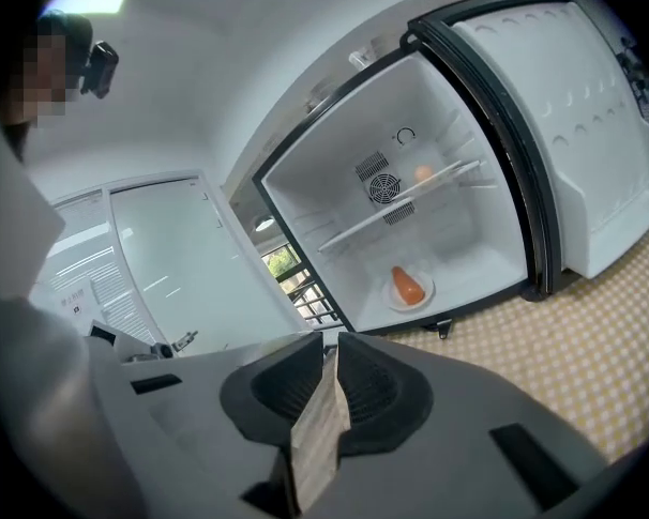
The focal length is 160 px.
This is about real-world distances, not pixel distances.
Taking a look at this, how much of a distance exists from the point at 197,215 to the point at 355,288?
64.13 inches

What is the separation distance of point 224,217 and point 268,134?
2.981 feet

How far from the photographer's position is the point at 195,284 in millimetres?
1110

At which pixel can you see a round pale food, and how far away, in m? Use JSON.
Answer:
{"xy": [424, 174], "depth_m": 0.238}

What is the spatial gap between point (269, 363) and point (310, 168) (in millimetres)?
397

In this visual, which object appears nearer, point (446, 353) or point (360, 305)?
point (446, 353)

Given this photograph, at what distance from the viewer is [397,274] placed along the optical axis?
1.322 feet

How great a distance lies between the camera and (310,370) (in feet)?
0.306

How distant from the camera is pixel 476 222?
306 mm

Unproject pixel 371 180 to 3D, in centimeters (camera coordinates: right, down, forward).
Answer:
(12.8, -22.0, 40.9)

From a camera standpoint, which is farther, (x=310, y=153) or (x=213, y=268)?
(x=213, y=268)

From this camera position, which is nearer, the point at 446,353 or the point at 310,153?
the point at 446,353

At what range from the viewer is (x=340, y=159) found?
1.284ft

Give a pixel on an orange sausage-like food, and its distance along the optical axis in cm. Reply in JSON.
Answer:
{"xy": [408, 288], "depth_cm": 31.2}

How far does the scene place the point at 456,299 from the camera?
25.8 cm

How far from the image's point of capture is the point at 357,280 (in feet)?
1.470

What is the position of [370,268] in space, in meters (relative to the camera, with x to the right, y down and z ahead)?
(0.147, 0.028, 0.510)

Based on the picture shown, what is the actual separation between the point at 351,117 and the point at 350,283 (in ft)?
1.233

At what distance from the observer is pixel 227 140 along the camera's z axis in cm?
132.2
